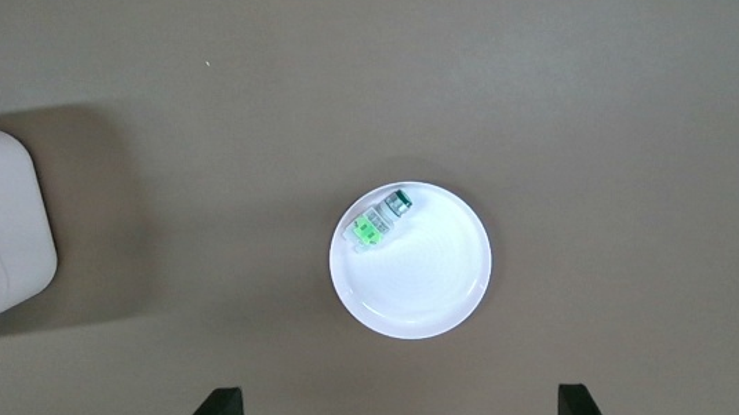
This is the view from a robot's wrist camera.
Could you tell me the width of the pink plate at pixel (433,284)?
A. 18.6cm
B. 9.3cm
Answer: A
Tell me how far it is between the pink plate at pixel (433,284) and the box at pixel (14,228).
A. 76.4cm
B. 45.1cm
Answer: B
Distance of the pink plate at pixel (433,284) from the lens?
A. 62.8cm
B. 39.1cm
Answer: A
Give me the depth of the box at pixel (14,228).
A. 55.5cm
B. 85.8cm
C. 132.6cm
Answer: A
